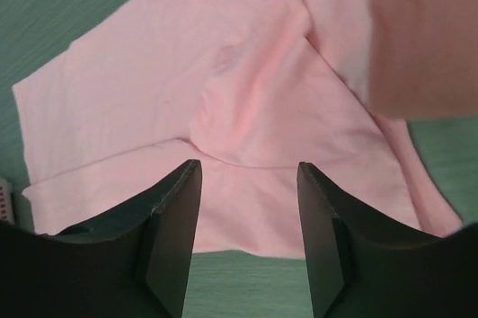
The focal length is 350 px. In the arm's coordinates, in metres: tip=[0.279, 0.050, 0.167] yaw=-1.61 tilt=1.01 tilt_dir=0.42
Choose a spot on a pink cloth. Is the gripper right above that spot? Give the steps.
Pink cloth: at (209, 70)
Where the gripper would land: (363, 147)
Offset right in the picture ~ -0.157 m
Offset up in the picture ~ 0.071 m
Picture right, in the arm's axes = (cos(yaw), sin(yaw)) = (cos(-1.61), sin(-1.61)) = (-0.039, -0.999)
Picture up, in the arm's axes = (-sin(yaw), cos(yaw)) = (0.999, -0.039)
Move = offset right * picture right + offset up * picture up = -0.157 * (-0.039, -0.999) + 0.071 * (0.999, -0.039) = (0.077, 0.154) m
Target = tip + move = (0.279, 0.050) + (0.077, 0.154) = (0.356, 0.204) m
Distance to move = sqrt(0.077**2 + 0.154**2) = 0.172 m
Lined up (within 0.02 m)? 0.172 >= 0.02, so no
